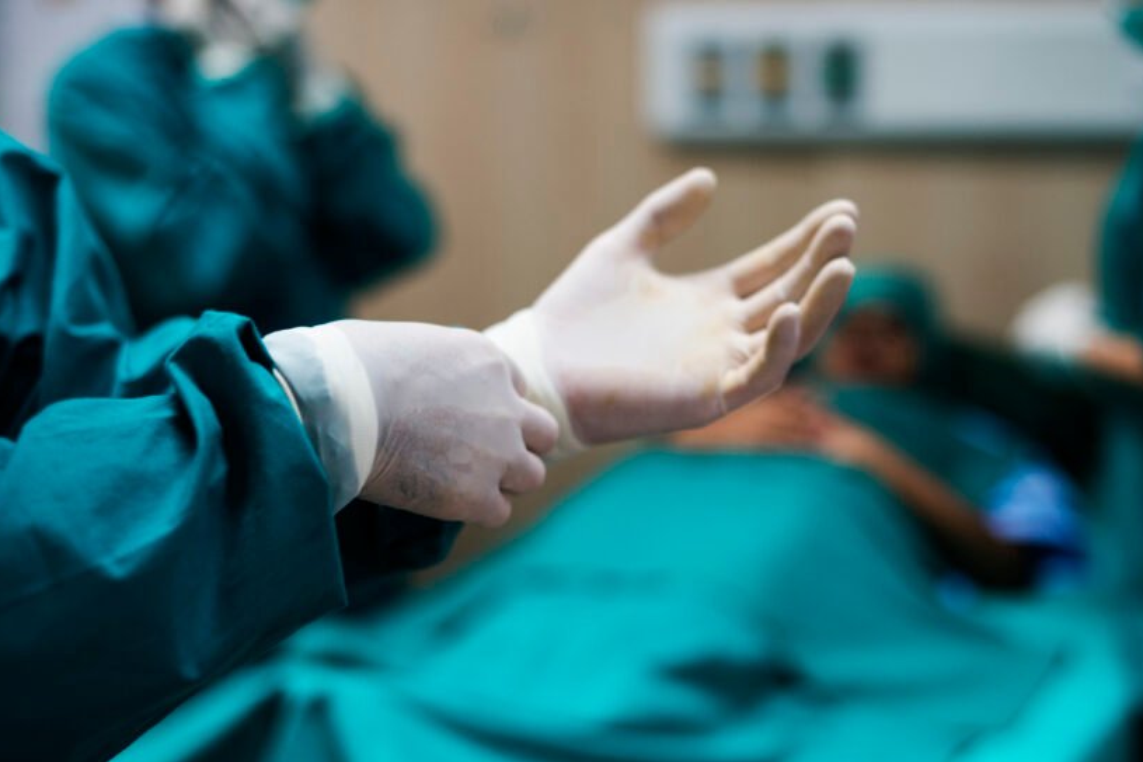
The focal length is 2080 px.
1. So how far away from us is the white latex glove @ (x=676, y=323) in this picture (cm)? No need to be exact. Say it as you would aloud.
one hundred four centimetres
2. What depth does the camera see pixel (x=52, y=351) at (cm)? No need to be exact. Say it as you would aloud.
ninety-nine centimetres
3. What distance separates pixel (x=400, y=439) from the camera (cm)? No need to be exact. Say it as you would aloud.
ninety-three centimetres
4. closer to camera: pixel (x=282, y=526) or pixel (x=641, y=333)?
pixel (x=282, y=526)
